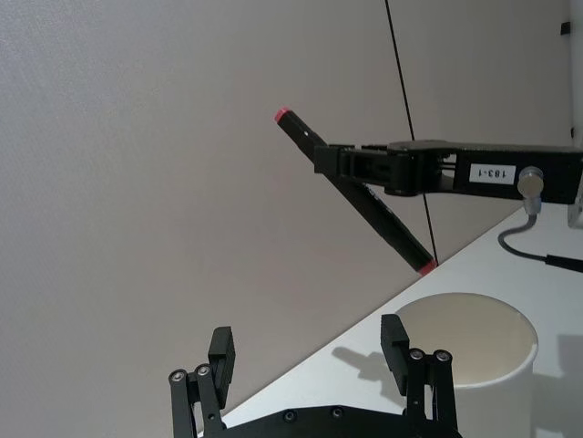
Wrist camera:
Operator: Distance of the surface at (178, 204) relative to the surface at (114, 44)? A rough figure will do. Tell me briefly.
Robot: Roughly 14 centimeters.
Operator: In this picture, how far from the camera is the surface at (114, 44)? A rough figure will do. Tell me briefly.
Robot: Around 28 centimeters.
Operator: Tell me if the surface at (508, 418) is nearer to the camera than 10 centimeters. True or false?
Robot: false
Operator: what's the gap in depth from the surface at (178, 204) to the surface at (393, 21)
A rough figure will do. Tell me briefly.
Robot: 10 centimeters farther.
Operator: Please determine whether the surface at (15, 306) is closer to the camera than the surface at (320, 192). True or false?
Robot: true
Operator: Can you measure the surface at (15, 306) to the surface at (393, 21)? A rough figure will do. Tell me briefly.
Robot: 46 centimeters
